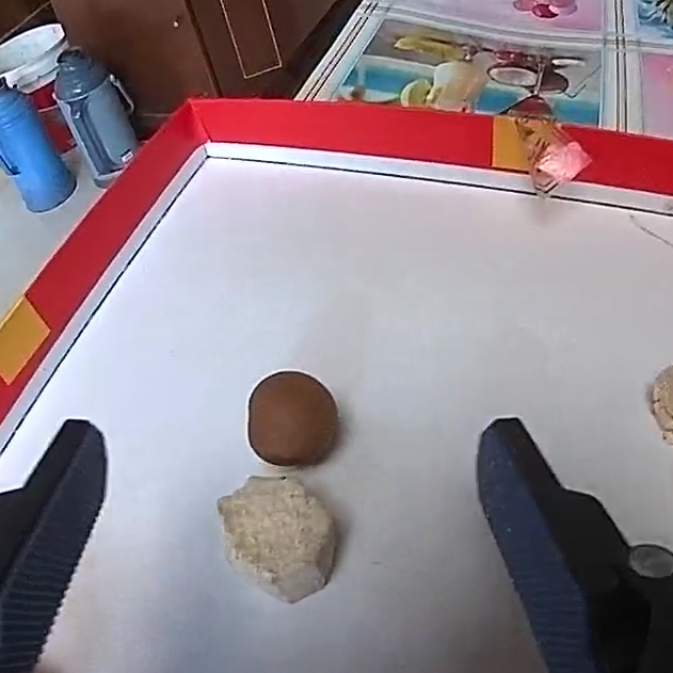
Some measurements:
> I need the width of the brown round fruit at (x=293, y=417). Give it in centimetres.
Maybe 2.3 cm.
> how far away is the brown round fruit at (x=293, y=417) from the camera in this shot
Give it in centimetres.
That's 15.7 cm.
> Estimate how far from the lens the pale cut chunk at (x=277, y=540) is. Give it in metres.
0.137 m, roughly.
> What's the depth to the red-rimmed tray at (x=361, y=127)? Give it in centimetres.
That's 24.2 cm.
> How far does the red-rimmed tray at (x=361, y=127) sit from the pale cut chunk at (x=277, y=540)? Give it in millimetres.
Close to 157 mm.
